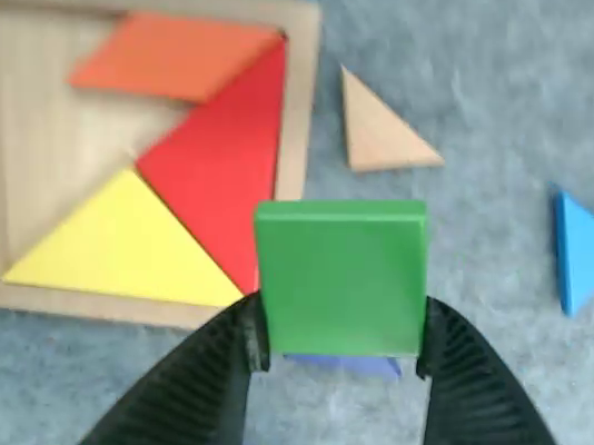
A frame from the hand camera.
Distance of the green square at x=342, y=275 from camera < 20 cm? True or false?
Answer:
true
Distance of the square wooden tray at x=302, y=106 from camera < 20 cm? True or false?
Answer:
true
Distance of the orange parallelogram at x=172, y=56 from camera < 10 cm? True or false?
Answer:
false
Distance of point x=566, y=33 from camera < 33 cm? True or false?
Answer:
true
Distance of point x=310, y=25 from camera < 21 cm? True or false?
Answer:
true
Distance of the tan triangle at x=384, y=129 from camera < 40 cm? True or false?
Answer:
true
